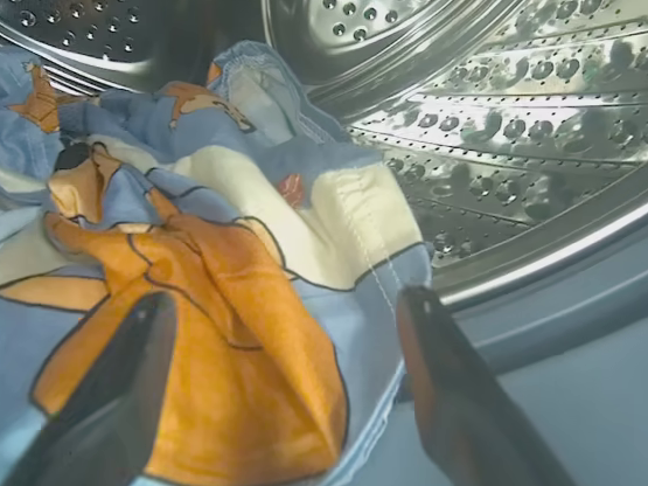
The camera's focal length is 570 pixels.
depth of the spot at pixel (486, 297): 19.1 cm
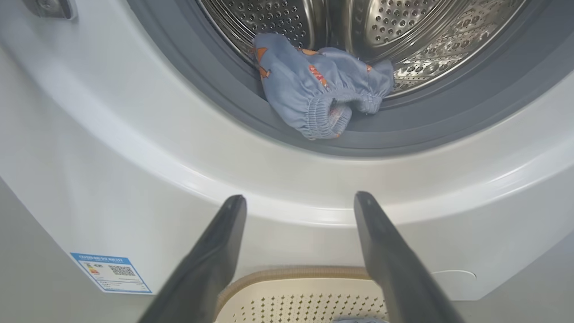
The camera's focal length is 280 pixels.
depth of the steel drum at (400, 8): 48.8 cm
